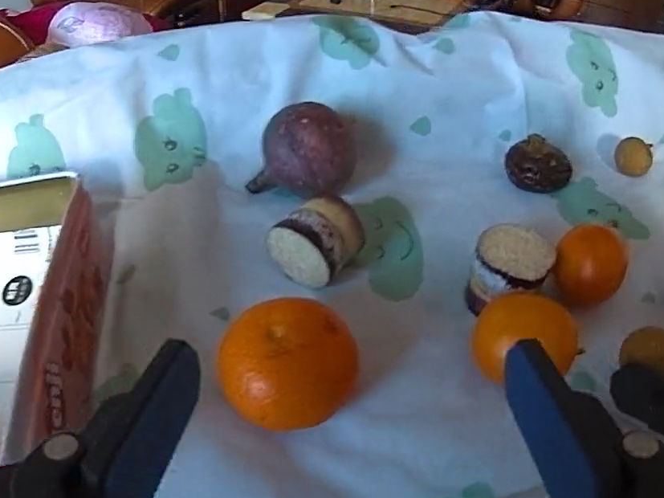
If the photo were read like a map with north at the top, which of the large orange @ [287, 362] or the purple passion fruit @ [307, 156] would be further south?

The large orange

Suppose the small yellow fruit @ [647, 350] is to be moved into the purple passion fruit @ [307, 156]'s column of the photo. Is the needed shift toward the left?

Yes

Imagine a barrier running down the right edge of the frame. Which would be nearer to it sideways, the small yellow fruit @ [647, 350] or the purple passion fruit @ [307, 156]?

The small yellow fruit

